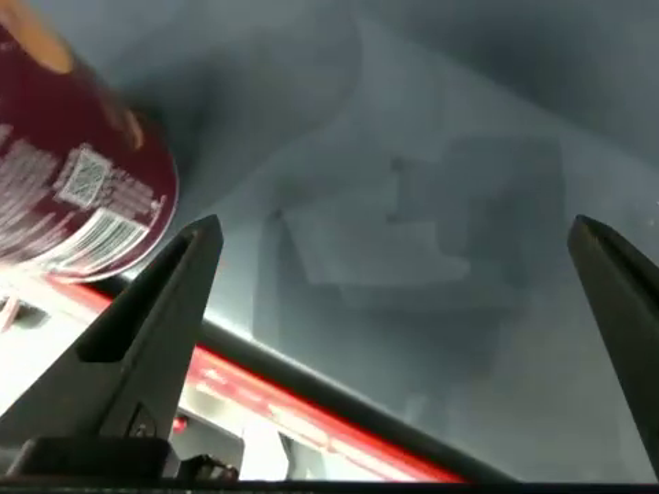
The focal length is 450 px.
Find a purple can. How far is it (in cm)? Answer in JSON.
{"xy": [32, 163], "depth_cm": 9.2}
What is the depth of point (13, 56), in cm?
8.2
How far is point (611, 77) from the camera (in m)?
0.192
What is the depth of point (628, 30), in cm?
19.6
